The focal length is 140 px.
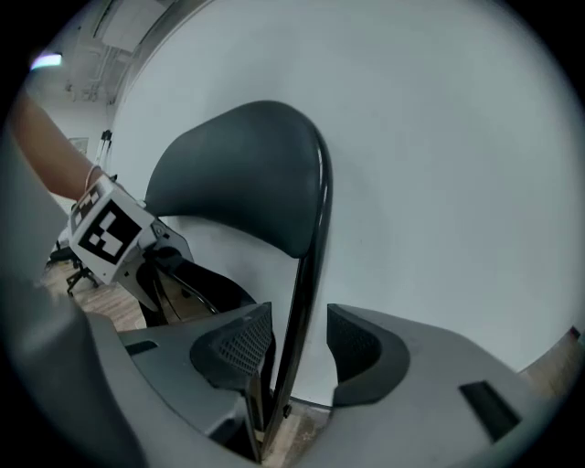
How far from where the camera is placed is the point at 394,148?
0.143 meters

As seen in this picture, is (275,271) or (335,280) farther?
(275,271)

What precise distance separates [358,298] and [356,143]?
222mm

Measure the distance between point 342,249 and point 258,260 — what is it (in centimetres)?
14.2

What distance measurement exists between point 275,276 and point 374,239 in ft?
0.537

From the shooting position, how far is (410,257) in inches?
6.25

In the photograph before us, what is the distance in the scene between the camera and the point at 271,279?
231mm

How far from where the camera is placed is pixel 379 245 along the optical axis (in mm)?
171

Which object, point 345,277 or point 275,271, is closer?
point 345,277

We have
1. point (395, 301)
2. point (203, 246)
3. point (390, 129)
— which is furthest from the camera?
point (203, 246)

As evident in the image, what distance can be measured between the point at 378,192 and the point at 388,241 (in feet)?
0.222

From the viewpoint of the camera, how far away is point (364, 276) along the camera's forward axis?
0.180 m

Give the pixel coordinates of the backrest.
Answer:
(246,175)

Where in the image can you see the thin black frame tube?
(305, 292)

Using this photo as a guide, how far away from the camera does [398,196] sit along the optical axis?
0.153 m

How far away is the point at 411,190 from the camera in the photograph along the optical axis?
14.6cm

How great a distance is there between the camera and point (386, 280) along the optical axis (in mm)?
173

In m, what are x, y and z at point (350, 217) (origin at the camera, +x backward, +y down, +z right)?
(-0.176, -0.023, 0.076)

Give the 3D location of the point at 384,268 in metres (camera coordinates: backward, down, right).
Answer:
(-0.172, 0.048, 0.128)
